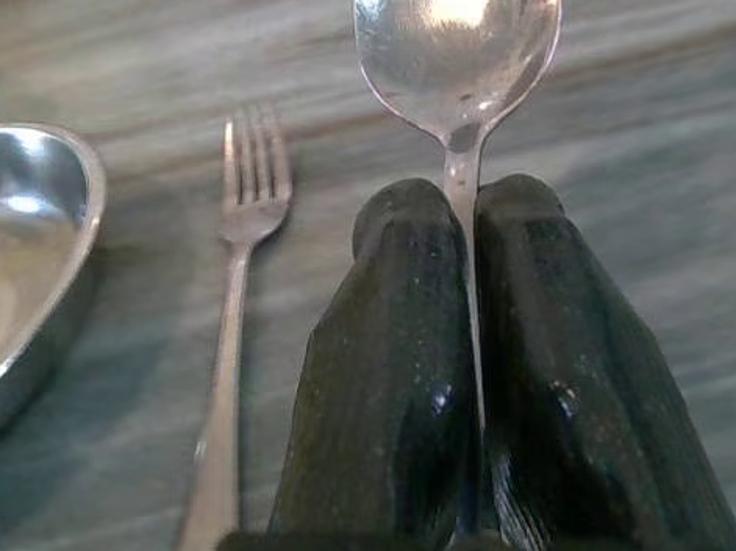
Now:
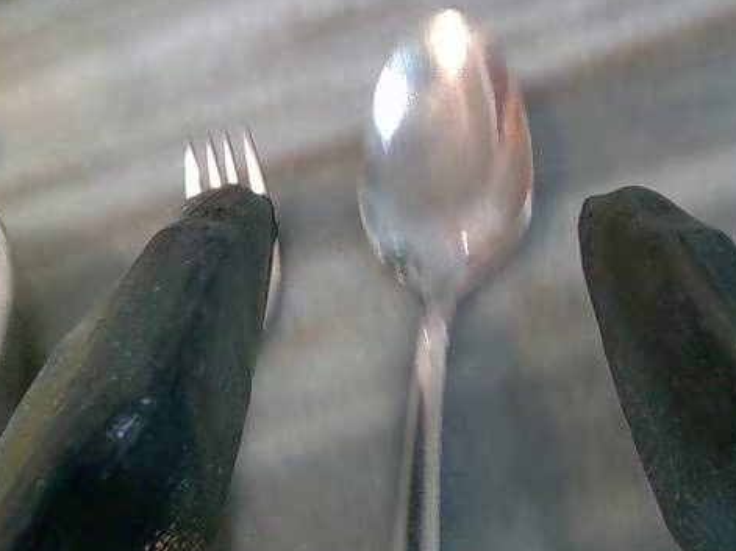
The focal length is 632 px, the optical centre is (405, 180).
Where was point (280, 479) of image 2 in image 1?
[289, 316]
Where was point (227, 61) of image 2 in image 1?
[249, 59]
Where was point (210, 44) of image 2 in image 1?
[234, 45]
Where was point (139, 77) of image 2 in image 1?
[173, 65]
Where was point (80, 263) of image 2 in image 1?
[133, 189]
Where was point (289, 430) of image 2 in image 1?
[296, 289]
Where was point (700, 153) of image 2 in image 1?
[586, 139]
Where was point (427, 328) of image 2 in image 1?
moved
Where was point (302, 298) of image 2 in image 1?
[307, 215]
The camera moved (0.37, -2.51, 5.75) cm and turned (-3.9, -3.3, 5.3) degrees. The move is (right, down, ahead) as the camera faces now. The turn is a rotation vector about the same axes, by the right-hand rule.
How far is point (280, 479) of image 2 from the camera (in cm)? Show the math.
Match in image 1: (289, 316)
Lens distortion: small
Corrected for the turn = (289, 316) rotated by (3.9, 3.3, -5.3) degrees = (338, 279)
Parallax in y = 279 − 479 = -200 px
Pixels from centre = 279 − 180 = 99 px
Depth = (focal length × move down − pixels from centre × move ahead) / parallax = (632 × (-2.51) − 99 × 5.75) / (-200) = (-1586.32 − 569.25) / (-200) = -2155.57 / (-200) = 10.8 cm
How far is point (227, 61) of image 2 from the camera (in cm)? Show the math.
Match in image 1: (249, 59)
Lens distortion: small
Corrected for the turn = (249, 59) rotated by (3.9, 3.3, -5.3) degrees = (273, 29)
Parallax in x = 273 − 227 = 46 px
Pixels from centre = 273 − 405 = -132 px
Depth = (focal length × move right − pixels from centre × move ahead) / parallax = (632 × 0.37 − (-132) × 5.75) / 46 = (233.84 − (-759)) / 46 = 992.84 / 46 = 21.6 cm
